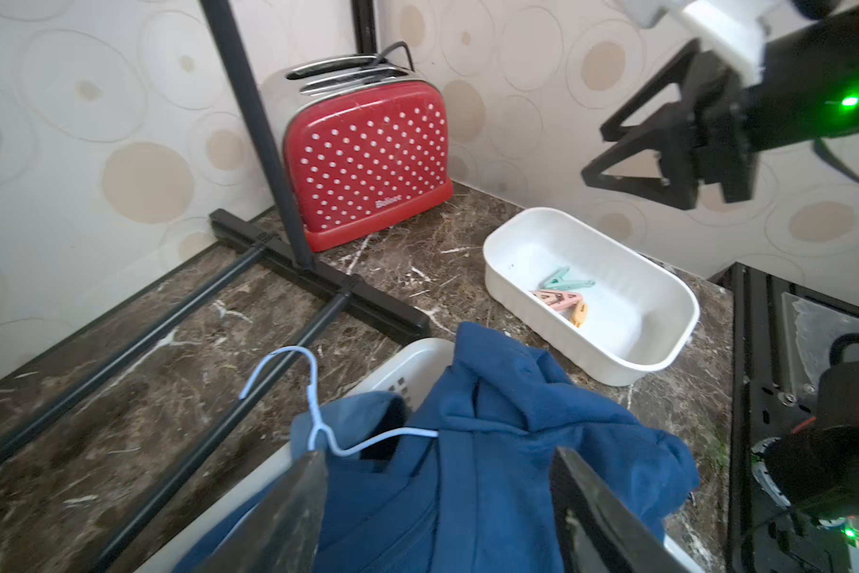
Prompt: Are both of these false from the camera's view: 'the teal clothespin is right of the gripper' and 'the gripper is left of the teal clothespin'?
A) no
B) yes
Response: A

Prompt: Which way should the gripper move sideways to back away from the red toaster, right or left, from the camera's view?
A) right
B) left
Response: A

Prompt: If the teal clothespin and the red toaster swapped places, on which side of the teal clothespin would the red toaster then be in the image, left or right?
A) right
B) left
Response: A

